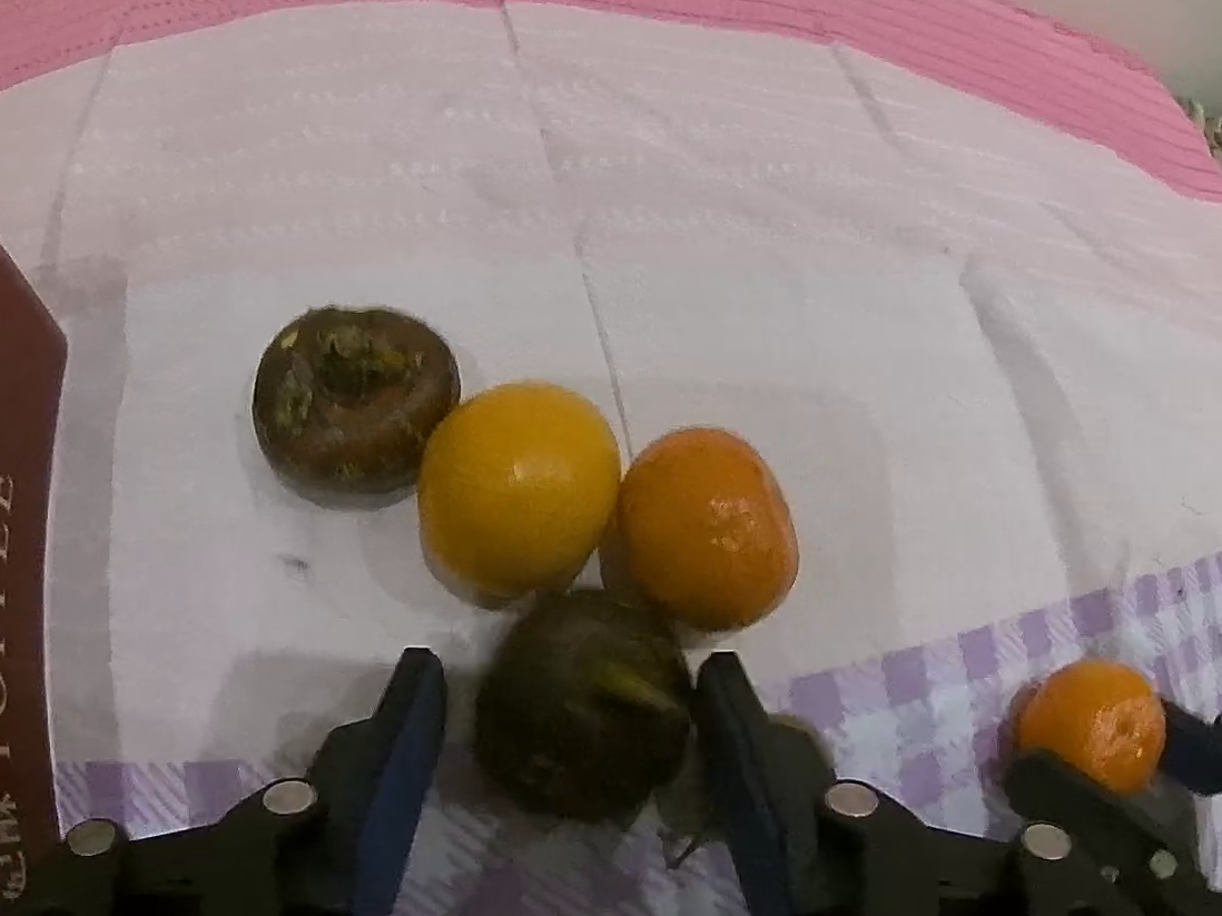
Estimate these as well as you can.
In the wrist camera image, which vertical direction is the dark brown fruit located at x=582, y=716 from the mandarin? Reply with down or up. Answer: Down.
Estimate the width of the dark brown fruit located at x=582, y=716: is it below 10 mm? (yes/no) Answer: No.
Is the mandarin over 50 mm wide? (yes/no) Answer: No.
